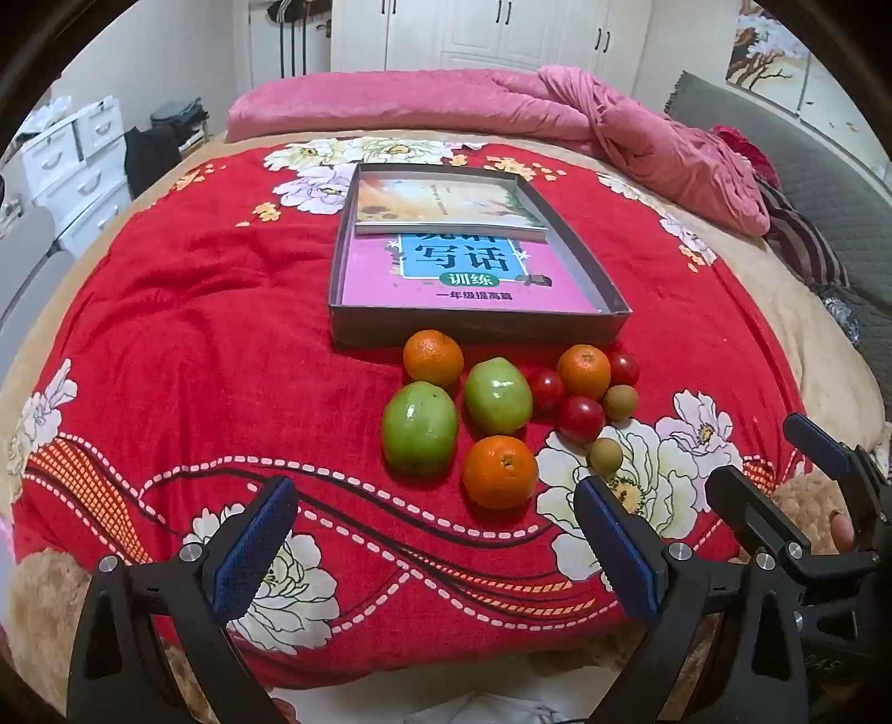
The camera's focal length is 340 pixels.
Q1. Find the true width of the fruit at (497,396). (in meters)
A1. Around 0.041 meters, I'd say.

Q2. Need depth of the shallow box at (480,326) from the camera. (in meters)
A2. It's 0.228 meters away.

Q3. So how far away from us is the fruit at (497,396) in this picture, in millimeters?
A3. 197 millimeters from the camera.

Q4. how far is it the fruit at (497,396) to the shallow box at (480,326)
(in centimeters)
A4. Around 5.5 centimeters.

